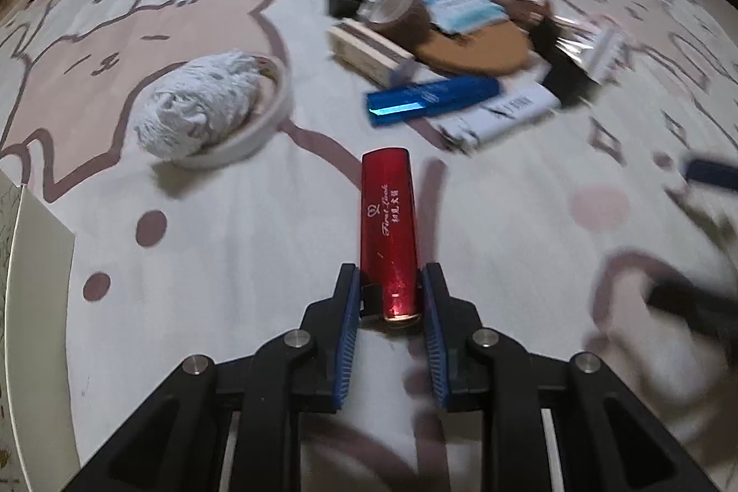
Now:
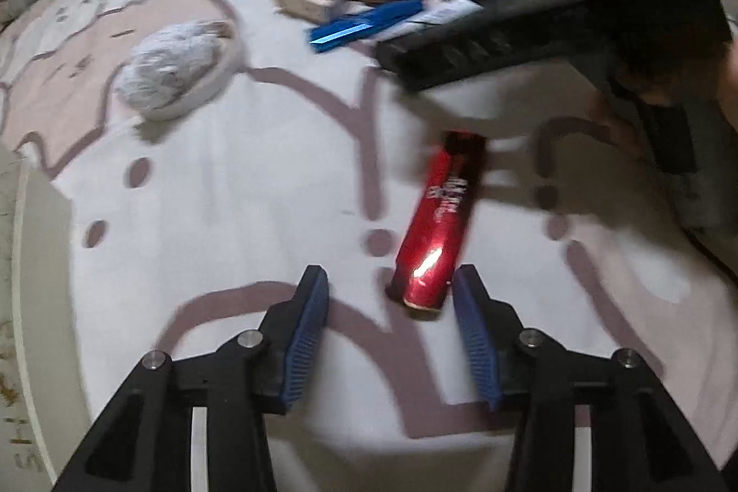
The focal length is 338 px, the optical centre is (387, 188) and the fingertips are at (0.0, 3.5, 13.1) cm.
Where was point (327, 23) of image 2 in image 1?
[389, 89]
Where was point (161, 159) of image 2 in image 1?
[178, 220]
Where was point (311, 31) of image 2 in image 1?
[370, 96]
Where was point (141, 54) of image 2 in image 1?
[169, 93]
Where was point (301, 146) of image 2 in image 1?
[343, 249]
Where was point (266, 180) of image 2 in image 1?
[300, 283]
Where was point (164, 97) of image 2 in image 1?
[189, 148]
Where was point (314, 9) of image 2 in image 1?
[376, 66]
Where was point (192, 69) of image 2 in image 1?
[226, 118]
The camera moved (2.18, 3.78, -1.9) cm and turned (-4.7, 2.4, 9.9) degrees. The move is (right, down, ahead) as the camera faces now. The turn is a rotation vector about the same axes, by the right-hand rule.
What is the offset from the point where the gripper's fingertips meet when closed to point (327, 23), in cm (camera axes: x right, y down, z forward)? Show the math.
Same point in image 1: (389, 89)
Lens distortion: too large to triangulate
Depth by eye ≈ 19.4 cm
Right of the camera ≈ -3.9 cm
Down from the camera ≈ -10.5 cm
Offset = (right, down, depth) - fingertips = (-3.9, -10.5, 19.4) - (0.0, 3.5, 13.1) = (-3.9, -14.0, 6.3) cm
Would the fingertips close on that exact spot? no
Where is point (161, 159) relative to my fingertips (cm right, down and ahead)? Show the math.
Same point in image 1: (178, 220)
Lens distortion: too large to triangulate
Depth by eye ≈ 15.6 cm
Right of the camera ≈ -12.6 cm
Down from the camera ≈ -1.6 cm
Offset = (right, down, depth) - fingertips = (-12.6, -1.6, 15.6) - (0.0, 3.5, 13.1) = (-12.6, -5.1, 2.5) cm
Would the fingertips close on that exact spot? no
